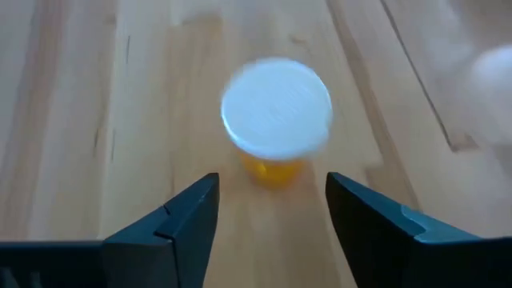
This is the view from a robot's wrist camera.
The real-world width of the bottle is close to 46 mm.
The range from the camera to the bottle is 101 mm.
